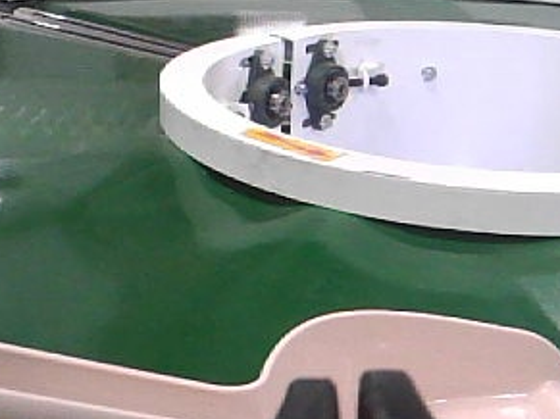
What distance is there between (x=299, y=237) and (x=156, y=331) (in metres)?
0.147

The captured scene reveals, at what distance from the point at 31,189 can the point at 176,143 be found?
0.129 metres

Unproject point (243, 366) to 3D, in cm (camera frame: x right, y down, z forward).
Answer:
(-1.8, 7.7, 47.2)

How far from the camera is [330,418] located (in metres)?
0.101

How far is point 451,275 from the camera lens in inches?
22.55

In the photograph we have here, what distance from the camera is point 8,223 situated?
626 millimetres

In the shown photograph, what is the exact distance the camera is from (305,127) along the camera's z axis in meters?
1.106

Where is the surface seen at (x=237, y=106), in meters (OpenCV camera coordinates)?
(-0.042, -0.103, 0.953)

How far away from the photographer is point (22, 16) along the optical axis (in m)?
1.313

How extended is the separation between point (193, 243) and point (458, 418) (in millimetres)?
241

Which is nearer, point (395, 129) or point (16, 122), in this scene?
point (16, 122)

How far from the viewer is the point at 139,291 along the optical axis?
0.546 meters

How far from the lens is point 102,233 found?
618 mm

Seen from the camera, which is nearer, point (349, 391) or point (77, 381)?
point (349, 391)

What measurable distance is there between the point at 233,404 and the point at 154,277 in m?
0.253

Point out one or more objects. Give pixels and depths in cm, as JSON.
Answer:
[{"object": "dustpan", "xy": [495, 393], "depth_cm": 43.8}]

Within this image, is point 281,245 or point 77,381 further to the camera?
point 281,245

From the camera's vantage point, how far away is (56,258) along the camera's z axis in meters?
0.581
